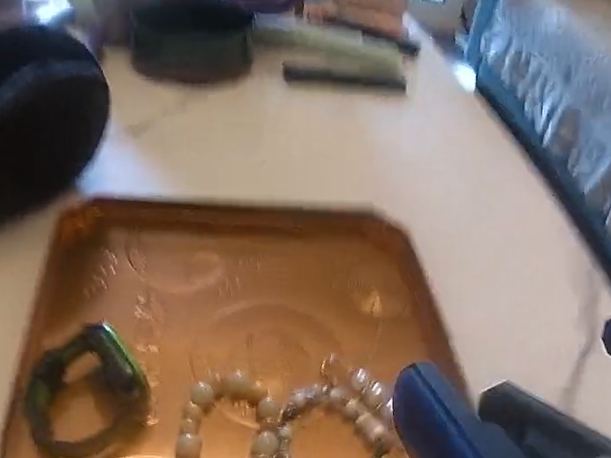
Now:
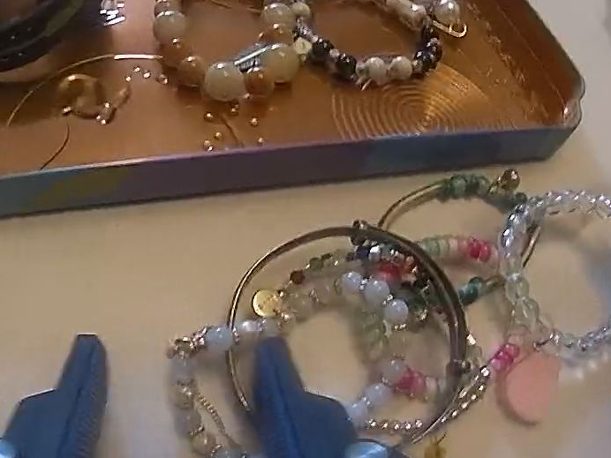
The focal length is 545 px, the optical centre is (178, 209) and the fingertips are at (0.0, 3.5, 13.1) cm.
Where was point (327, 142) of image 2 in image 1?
out of view
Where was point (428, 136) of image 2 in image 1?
out of view
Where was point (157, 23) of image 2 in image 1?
[179, 442]
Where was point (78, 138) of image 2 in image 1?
out of view
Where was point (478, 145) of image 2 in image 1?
out of view
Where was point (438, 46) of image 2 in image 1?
out of view
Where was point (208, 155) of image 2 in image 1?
out of view
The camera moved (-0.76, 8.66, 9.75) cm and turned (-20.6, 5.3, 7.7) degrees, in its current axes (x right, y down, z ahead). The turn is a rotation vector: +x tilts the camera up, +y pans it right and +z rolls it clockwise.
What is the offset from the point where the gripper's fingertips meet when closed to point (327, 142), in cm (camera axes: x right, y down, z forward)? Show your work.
Match in image 1: out of view, so can't triangulate
Depth ≈ 15.0 cm
Right of the camera = (x − centre x) × depth / focal length = (327 − 178) × 15.0 / 545 = 4.1 cm
Down from the camera = (y − centre y) × depth / focal length = (142 − 209) × 15.0 / 545 = -1.8 cm
From the fingertips = (right, down, depth) − fingertips = (4.1, -1.8, 15.0) − (0.0, 3.5, 13.1) = (4.1, -5.3, 1.9) cm
Between the fingers? no
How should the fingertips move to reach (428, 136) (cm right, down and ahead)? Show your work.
Match in image 1: out of view, so can't triangulate
Depth ≈ 15.3 cm
Right of the camera ≈ 7.6 cm
Down from the camera ≈ -2.2 cm
From the fingertips = (right, down, depth) − fingertips = (7.6, -2.2, 15.3) − (0.0, 3.5, 13.1) = (7.6, -5.7, 2.2) cm
Between the fingers? no
